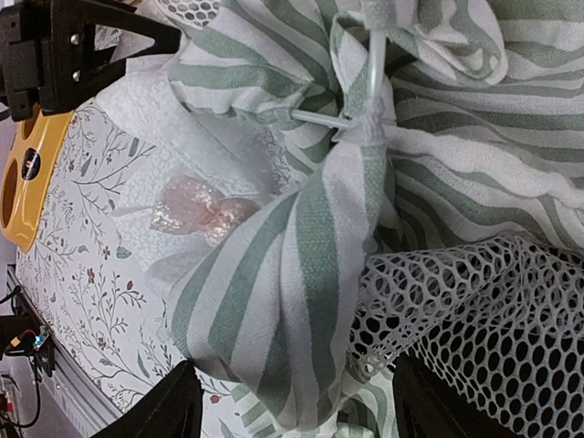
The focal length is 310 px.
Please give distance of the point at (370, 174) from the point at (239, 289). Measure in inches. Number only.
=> 1.7
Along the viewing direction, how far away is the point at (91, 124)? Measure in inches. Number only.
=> 13.2
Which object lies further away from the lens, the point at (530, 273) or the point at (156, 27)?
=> point at (156, 27)
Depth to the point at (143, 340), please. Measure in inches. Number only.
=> 9.8
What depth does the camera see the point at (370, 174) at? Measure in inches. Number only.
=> 2.7
